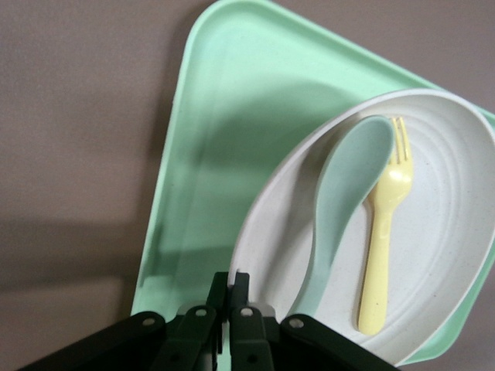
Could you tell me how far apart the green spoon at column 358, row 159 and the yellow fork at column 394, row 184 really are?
Roughly 3.9 cm in a straight line.
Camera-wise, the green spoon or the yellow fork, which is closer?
The green spoon.
